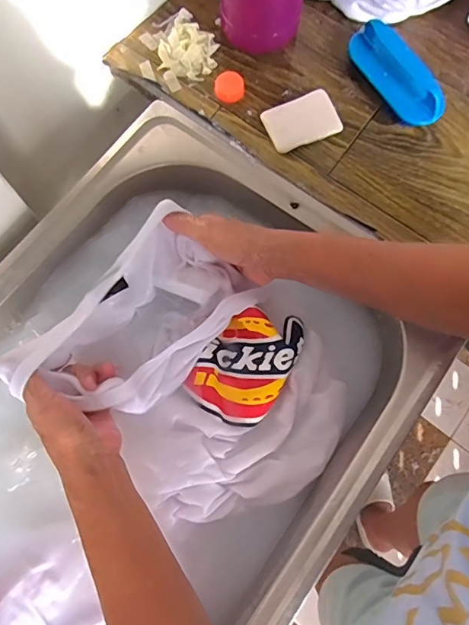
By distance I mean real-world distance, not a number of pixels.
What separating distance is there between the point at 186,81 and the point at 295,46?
135 millimetres

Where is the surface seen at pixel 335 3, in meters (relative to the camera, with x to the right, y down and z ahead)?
(0.116, -0.357, 0.522)

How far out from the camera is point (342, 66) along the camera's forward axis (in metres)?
0.505

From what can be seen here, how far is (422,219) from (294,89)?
0.661 ft

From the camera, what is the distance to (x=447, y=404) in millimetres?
1236

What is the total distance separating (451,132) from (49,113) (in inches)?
17.46

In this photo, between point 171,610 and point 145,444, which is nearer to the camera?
point 171,610

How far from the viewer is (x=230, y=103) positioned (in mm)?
492

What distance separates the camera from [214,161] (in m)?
0.476

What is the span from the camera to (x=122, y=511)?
359 millimetres

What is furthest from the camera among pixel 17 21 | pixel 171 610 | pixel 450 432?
pixel 450 432

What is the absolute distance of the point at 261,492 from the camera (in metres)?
0.431

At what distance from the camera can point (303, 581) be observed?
1.250 feet

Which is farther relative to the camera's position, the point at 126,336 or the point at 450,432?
the point at 450,432

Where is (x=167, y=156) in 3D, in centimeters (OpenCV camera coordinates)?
(-7.1, -16.5, 47.7)

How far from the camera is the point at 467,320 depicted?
14.55 inches

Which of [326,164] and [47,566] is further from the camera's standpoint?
[326,164]

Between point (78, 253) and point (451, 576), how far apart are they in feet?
1.383

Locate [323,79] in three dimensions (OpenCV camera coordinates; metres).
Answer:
(0.099, -0.259, 0.503)

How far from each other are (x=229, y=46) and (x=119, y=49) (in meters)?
0.125

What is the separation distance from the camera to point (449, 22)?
510mm

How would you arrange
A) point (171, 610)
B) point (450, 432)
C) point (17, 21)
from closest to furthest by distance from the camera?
point (171, 610) < point (17, 21) < point (450, 432)

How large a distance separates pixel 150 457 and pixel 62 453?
10.7cm
